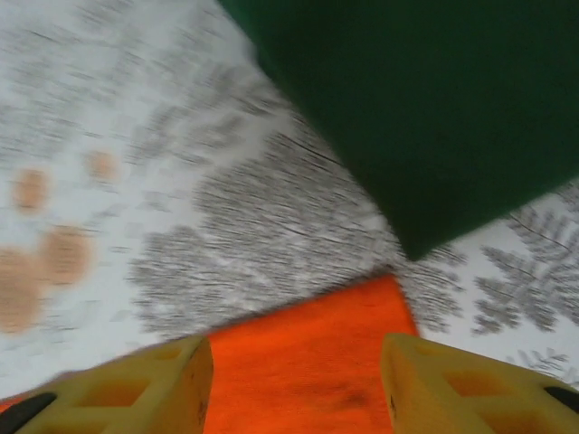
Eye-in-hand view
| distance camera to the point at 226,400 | 16 cm |
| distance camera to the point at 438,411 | 6 cm |
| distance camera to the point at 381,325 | 14 cm |
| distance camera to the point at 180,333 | 16 cm |
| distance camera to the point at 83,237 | 17 cm |
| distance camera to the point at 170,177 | 16 cm |
